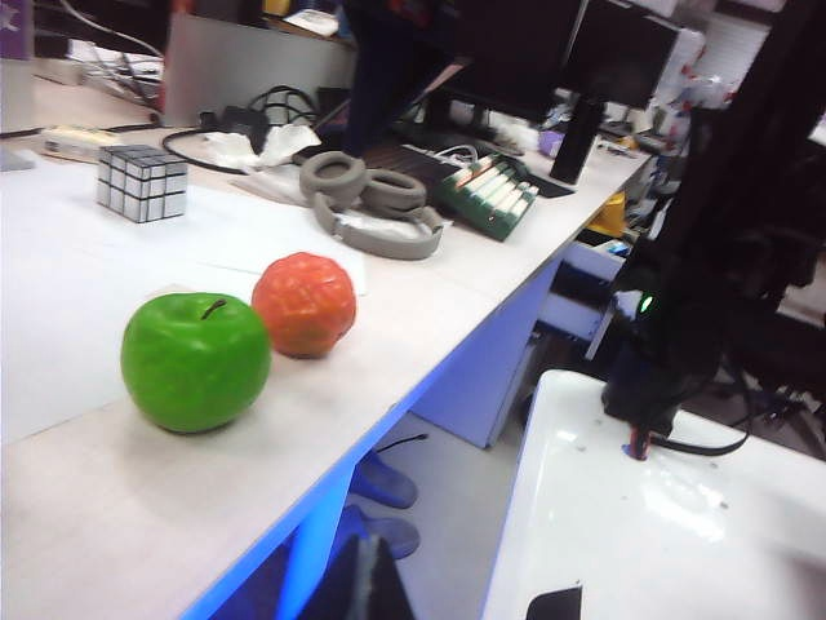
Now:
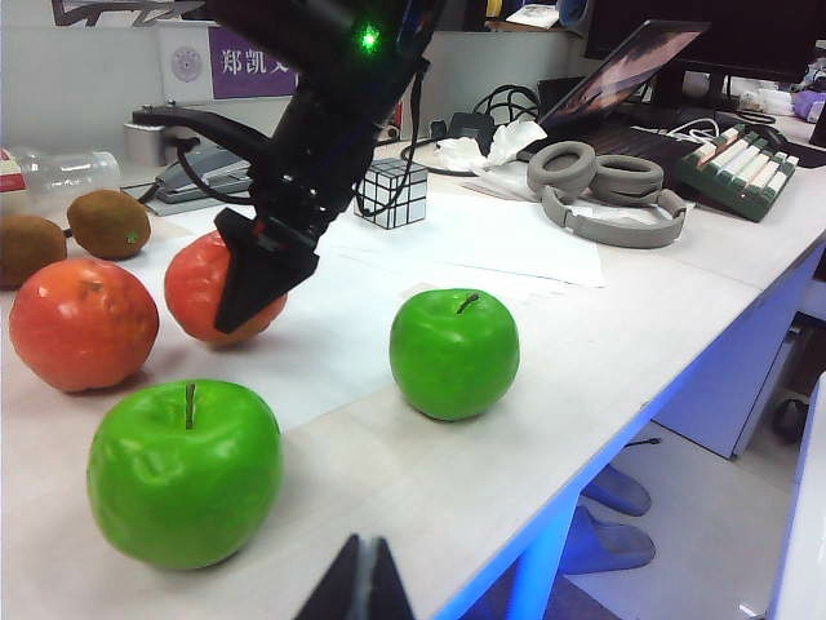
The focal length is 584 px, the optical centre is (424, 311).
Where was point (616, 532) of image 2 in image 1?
[384, 528]
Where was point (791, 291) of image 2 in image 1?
[529, 302]
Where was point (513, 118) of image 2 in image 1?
[289, 120]
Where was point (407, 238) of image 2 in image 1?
[160, 234]
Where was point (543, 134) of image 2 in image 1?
[317, 141]
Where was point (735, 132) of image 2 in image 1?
[488, 160]
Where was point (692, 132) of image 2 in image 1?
[454, 156]
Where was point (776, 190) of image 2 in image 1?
[517, 215]
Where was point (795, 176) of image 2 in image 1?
[535, 204]
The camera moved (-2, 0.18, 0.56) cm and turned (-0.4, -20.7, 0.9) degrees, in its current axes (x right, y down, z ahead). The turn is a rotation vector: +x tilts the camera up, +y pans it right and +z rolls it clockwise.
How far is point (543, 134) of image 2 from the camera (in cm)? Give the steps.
In image 1: (317, 141)
Lens distortion: small
Corrected for the turn = (317, 141) rotated by (0.4, 20.7, -0.9) degrees = (528, 137)
Shift in x = 528 - 543 = -15 px
Pixels from centre = 528 - 424 = 104 px
Depth = (focal length * move right - pixels from centre * move ahead) / shift = (584 * (-2) - 104 * 0.56) / (-15) = (-1168 - 58.24) / (-15) = -1226.24 / (-15) = 81.7 cm
